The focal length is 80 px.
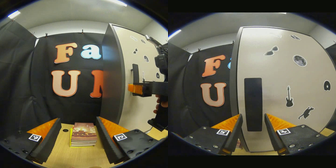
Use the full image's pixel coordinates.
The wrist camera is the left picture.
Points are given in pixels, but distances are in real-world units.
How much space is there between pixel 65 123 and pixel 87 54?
0.959 m

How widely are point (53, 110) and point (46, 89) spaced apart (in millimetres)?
289

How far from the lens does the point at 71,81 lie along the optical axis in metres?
0.763

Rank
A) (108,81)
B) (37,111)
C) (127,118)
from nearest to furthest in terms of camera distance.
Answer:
(127,118) < (108,81) < (37,111)

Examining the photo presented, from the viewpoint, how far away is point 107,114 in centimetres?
42.6

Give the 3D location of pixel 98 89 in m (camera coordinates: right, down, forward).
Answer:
(0.145, 0.058, 0.725)

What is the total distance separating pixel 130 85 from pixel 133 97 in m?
0.081

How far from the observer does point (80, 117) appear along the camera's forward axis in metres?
0.740

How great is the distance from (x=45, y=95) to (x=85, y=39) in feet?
3.116

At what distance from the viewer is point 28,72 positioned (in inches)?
27.92

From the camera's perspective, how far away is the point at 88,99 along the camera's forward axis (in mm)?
741

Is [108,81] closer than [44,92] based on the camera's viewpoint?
Yes

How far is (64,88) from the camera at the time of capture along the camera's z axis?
2.511 ft

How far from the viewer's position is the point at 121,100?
0.945ft

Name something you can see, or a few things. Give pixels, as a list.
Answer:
- pale wooden table [66, 154]

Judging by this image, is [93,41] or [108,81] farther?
[93,41]

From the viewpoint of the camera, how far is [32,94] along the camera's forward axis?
722 millimetres

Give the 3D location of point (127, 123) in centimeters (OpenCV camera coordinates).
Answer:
(22.6, 22.7, 28.2)
